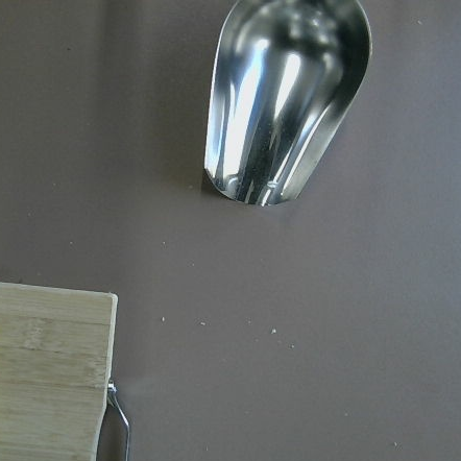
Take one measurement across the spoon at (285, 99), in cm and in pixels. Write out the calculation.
Physical span: about 9.0 cm
Edges: (212, 90), (348, 107)
Span in pixels = sqrt((348 - 212)^2 + (107 - 90)^2) = 137 px
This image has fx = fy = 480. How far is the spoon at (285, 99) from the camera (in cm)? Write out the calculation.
Distance from the camera = focal length * physical span / span in pixels = 480 * 9.0 / 137 = 31.5 cm
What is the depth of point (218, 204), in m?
0.349
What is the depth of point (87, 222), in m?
0.349
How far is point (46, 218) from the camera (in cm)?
34.9
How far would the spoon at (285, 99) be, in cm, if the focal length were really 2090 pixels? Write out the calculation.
Distance from the camera = focal length * physical span / span in pixels = 2090 * 9.0 / 137 = 137.3 cm
